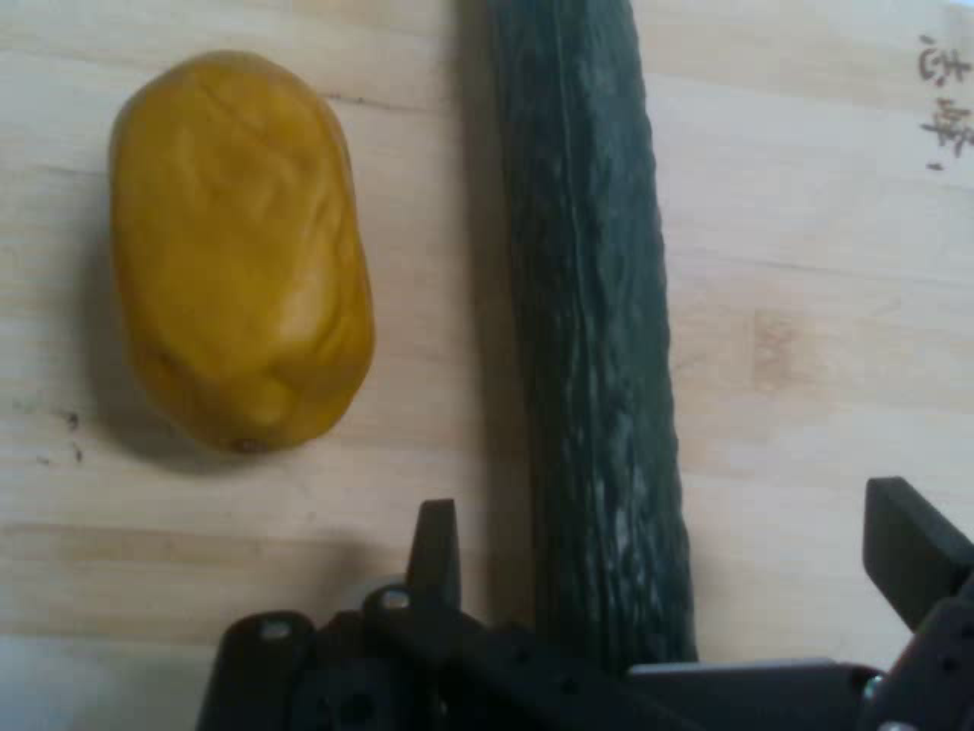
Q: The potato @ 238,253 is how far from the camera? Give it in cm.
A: I'd estimate 17.7cm.
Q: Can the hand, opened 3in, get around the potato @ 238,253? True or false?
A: True.
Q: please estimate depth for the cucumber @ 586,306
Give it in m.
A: Looks like 0.207m.
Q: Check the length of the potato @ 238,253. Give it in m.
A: 0.084m, roughly.
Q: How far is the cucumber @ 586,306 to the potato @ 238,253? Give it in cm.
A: I get 7.7cm.
